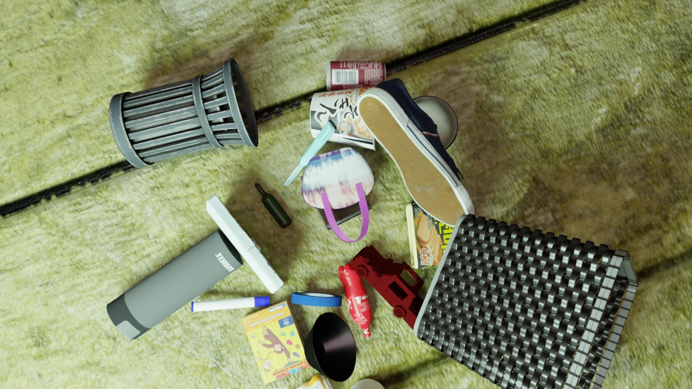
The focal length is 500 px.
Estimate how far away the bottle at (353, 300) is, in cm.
93.9
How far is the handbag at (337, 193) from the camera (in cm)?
92.6
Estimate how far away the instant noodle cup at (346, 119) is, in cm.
94.7
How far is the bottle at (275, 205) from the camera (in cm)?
96.4
